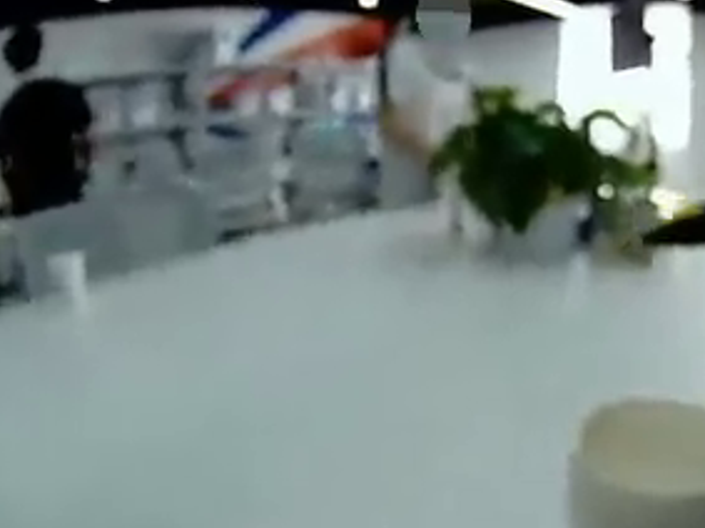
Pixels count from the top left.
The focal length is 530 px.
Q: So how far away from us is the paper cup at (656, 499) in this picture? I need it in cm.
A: roughly 15.1 centimeters
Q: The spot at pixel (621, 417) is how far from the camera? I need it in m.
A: roughly 0.197 meters
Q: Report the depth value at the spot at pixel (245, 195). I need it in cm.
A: roughly 306.0 centimeters
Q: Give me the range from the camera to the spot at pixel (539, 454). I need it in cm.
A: roughly 35.3 centimeters
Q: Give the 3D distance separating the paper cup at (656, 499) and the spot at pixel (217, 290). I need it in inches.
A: roughly 31.0 inches
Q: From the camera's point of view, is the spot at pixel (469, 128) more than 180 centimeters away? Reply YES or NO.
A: NO
